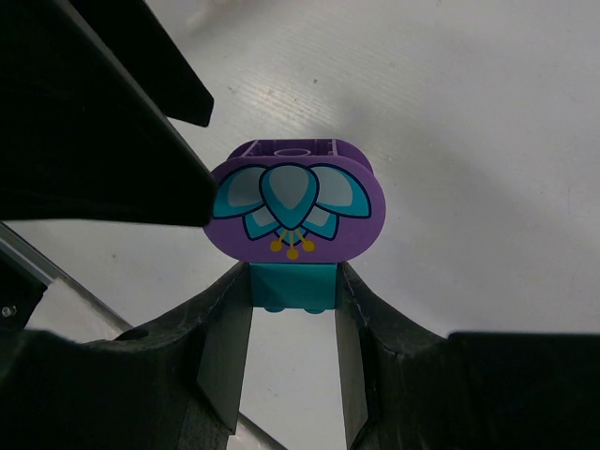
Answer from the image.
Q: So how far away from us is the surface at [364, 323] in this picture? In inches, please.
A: Around 3.3 in.
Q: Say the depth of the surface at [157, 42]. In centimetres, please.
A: Around 14.0 cm.
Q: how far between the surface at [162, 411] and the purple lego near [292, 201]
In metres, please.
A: Around 0.073 m.
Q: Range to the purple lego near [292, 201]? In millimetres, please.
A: Around 120 mm.
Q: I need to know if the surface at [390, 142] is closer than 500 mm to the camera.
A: Yes.
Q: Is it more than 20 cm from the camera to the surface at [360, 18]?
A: Yes.
